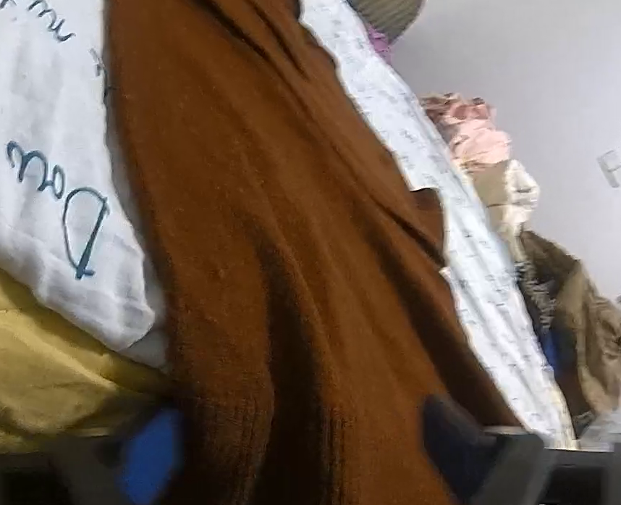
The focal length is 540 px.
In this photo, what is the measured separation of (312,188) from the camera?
30.2cm

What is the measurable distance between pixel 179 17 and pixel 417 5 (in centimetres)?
248.7

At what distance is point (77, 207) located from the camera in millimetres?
134

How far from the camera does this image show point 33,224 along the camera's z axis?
119mm

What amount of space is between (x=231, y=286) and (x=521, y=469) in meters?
0.109

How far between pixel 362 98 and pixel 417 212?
22.7 cm

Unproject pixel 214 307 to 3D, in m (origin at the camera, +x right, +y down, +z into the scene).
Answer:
(-0.028, 0.016, 0.157)

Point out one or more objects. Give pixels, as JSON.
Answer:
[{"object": "brown knitted garment", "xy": [283, 198]}]

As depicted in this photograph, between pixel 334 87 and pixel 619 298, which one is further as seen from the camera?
pixel 619 298

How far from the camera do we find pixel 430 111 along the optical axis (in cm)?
160.4

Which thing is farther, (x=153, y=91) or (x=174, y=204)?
(x=153, y=91)

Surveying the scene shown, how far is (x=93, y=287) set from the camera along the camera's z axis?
0.427 ft

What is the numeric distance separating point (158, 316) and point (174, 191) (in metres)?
0.046

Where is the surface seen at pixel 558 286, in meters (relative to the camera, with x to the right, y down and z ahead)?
(0.800, 0.104, 1.624)

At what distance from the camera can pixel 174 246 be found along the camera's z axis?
0.519ft

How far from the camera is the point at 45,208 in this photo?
124 mm

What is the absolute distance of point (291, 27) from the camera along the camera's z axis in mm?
492

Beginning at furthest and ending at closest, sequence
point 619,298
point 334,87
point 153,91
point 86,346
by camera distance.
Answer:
point 619,298 > point 334,87 > point 153,91 > point 86,346
